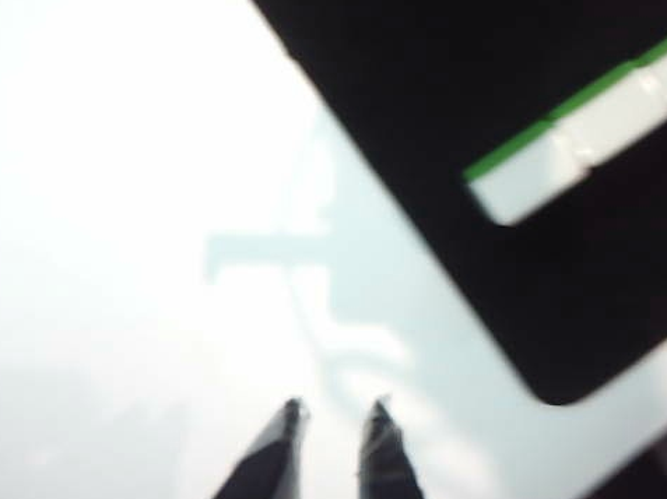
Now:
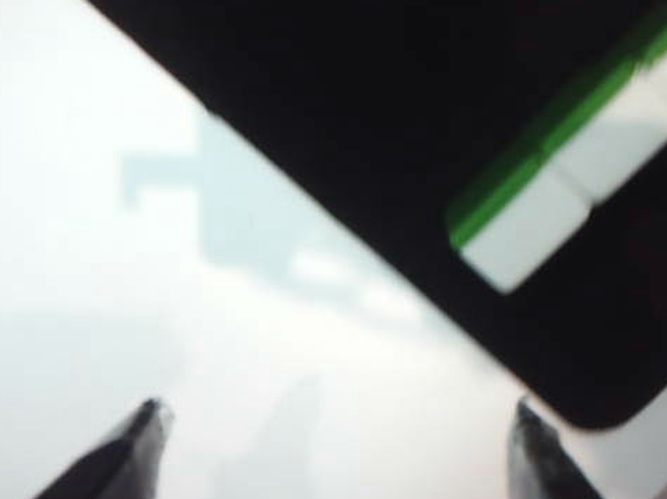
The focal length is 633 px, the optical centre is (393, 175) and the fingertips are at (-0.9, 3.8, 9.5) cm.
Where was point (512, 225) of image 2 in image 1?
[519, 169]
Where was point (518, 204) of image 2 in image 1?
[526, 153]
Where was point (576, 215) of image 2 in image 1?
[573, 172]
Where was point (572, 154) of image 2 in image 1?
[576, 123]
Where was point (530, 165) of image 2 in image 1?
[540, 126]
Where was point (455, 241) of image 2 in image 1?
[466, 174]
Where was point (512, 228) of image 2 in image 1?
[518, 171]
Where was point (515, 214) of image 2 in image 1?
[523, 160]
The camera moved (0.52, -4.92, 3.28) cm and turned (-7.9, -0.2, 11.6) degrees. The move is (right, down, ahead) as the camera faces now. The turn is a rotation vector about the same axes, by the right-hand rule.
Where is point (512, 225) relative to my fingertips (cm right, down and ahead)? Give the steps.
Match in image 1: (519, 169)
Lens distortion: small
Without the rotation = (519, 169) rotated by (7.9, 0.2, -11.6) degrees = (510, 56)
Parallax in y = 56 − 225 = -169 px
Pixels from centre = 56 − 175 = -119 px
Depth = (focal length × move down − pixels from centre × move ahead) ÷ parallax = (633 × (-4.92) − (-119) × 3.28) ÷ (-169) = (-3114.36 − (-390.32)) ÷ (-169) = -2724.04 ÷ (-169) = 16.1 cm
Right of the camera = (x − centre x) × depth ÷ focal length = (512 − 393) × 16.1 ÷ 633 = 3.0 cm
Down from the camera = (y − centre y) × depth ÷ focal length = (225 − 175) × 16.1 ÷ 633 = 1.3 cm
From the fingertips = (right, down, depth) − fingertips = (3.0, 1.3, 16.1) − (-0.9, 3.8, 9.5) = (3.9, -2.5, 6.6) cm
Between the fingers? no
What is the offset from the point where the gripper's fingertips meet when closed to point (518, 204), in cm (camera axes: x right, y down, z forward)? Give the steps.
Match in image 1: (526, 153)
Lens distortion: small
Without the rotation = (526, 153) rotated by (7.9, 0.2, -11.6) degrees = (514, 38)
Parallax in y = 38 − 204 = -166 px
Pixels from centre = 38 − 175 = -137 px
Depth = (focal length × move down − pixels from centre × move ahead) ÷ parallax = (633 × (-4.92) − (-137) × 3.28) ÷ (-166) = (-3114.36 − (-449.36)) ÷ (-166) = -2665 ÷ (-166) = 16.1 cm
Right of the camera = (x − centre x) × depth ÷ focal length = (518 − 393) × 16.1 ÷ 633 = 3.2 cm
Down from the camera = (y − centre y) × depth ÷ focal length = (204 − 175) × 16.1 ÷ 633 = 0.7 cm
From the fingertips = (right, down, depth) − fingertips = (3.2, 0.7, 16.1) − (-0.9, 3.8, 9.5) = (4.1, -3.1, 6.6) cm
Between the fingers? no
